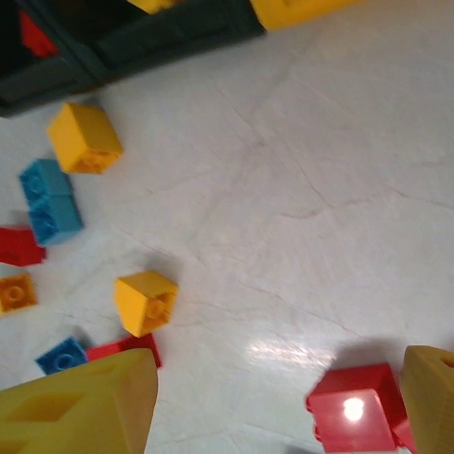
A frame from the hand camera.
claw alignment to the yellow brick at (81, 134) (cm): left 13.4; up 1.8
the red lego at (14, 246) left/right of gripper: left
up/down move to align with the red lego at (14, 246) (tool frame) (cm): down 8.3
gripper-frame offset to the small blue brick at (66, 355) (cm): left 17.3; down 15.7; forward 15.9
